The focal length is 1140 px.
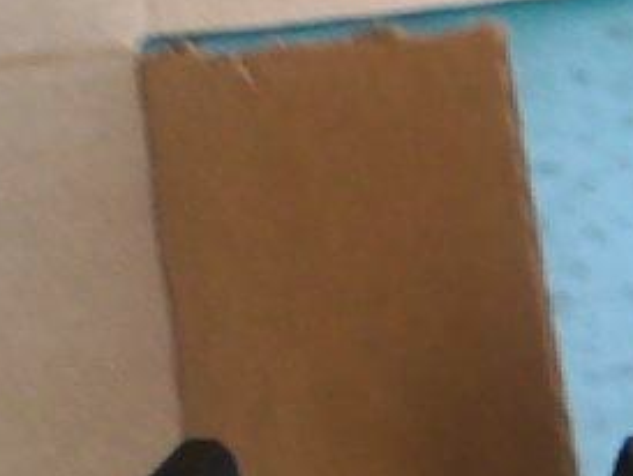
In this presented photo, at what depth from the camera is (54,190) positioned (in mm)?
175

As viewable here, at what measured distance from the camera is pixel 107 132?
0.582ft

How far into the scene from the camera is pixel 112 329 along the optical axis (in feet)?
0.581

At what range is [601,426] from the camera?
202 millimetres

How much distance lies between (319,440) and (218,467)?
3.0cm

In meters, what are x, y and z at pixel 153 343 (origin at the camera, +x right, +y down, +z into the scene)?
(-0.025, 0.016, 0.179)

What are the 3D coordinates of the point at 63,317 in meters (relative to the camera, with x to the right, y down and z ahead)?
(-0.038, 0.012, 0.175)

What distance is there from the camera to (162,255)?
17.8 cm

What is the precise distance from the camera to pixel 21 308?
6.84 inches

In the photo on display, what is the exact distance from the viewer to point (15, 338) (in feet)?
0.569

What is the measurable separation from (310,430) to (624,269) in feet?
0.282

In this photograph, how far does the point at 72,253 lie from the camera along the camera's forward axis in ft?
0.576

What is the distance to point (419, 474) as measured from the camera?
0.123m

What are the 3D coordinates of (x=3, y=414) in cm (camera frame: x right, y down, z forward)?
(-4.6, 2.6, 17.3)
